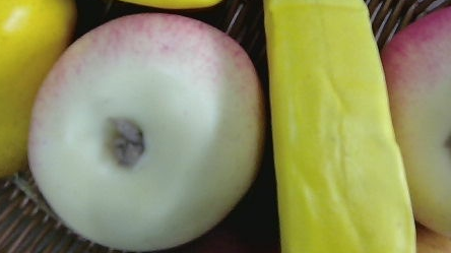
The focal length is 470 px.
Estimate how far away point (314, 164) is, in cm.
12.3
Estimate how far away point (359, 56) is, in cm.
13.8
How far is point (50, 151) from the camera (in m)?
0.137
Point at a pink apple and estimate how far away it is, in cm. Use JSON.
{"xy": [148, 125], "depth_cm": 13.4}
